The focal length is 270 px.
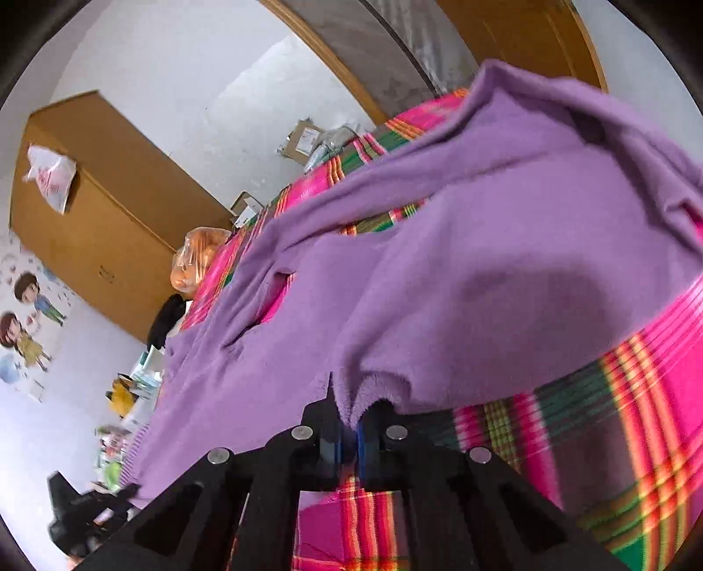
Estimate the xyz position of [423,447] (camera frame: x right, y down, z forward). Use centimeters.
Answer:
(2.3, 4.3, 7.1)

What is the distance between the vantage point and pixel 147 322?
1.21m

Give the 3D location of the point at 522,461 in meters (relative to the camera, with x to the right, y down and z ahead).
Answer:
(0.069, 0.062, 0.077)

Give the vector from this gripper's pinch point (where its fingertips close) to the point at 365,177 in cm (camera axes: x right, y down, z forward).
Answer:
(1.5, -15.4, 9.7)

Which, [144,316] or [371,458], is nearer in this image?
[371,458]

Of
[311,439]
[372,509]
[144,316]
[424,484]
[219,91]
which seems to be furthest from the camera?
[144,316]

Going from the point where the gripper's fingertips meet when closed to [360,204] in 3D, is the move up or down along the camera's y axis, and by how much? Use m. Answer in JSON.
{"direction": "up", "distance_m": 0.128}

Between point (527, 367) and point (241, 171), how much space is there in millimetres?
1526

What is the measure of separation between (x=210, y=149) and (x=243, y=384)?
146.0 centimetres

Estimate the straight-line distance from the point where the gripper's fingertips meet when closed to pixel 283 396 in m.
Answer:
0.06

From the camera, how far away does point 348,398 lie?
0.10m

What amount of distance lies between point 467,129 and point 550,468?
0.849 feet

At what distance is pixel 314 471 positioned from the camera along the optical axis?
70mm

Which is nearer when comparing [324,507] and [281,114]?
[324,507]

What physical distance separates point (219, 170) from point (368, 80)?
98.3 cm

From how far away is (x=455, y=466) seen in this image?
0.06 m

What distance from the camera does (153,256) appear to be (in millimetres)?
931

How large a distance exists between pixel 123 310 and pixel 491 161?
168.9 centimetres

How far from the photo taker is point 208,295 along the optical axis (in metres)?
0.44

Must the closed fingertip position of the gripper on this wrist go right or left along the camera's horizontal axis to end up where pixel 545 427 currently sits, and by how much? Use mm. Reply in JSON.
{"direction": "right", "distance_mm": 79}

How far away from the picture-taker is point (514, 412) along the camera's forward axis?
0.303ft

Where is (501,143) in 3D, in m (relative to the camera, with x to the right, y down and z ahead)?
(0.124, -0.131, 0.162)

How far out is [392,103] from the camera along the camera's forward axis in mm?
1232

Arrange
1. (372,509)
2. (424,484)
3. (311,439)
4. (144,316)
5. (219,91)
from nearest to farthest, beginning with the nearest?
(424,484)
(311,439)
(372,509)
(219,91)
(144,316)

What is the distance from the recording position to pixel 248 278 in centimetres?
28.1

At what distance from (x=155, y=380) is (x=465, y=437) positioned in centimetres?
84.2

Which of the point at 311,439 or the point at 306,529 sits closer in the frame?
the point at 311,439
